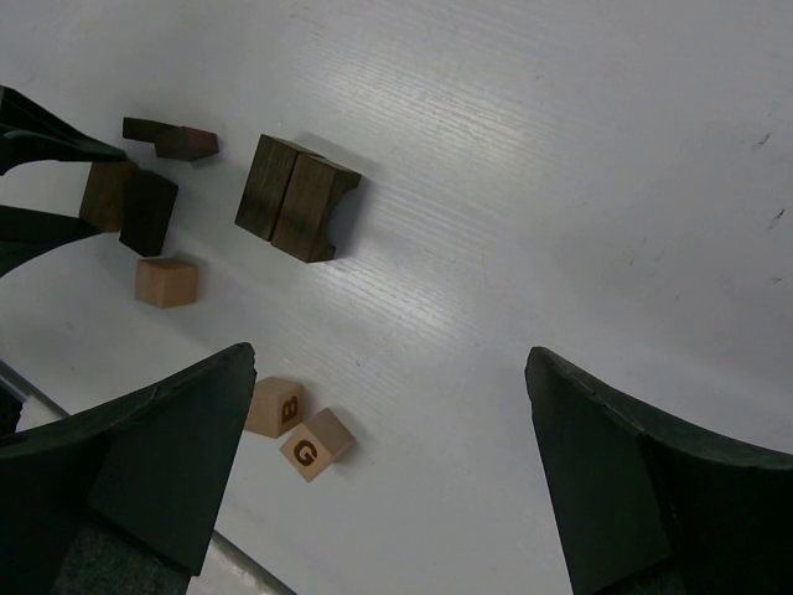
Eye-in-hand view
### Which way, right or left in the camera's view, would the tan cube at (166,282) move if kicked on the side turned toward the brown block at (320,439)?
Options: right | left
left

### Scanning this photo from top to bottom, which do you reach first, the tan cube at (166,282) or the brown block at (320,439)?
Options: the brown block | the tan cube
the tan cube

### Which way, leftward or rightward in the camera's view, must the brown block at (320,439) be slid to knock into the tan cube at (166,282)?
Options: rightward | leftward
leftward

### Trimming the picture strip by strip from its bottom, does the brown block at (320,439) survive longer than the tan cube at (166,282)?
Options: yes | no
no

